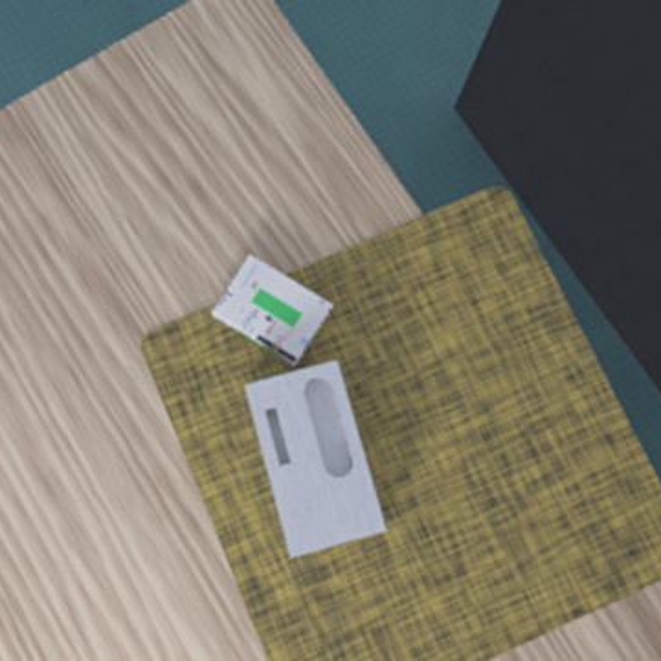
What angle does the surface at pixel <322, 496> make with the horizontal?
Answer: roughly 0 deg
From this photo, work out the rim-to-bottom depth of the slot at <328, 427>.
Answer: roughly 1 cm
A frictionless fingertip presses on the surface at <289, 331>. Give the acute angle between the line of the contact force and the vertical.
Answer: roughly 0 deg
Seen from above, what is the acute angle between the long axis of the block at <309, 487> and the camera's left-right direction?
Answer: roughly 74 deg
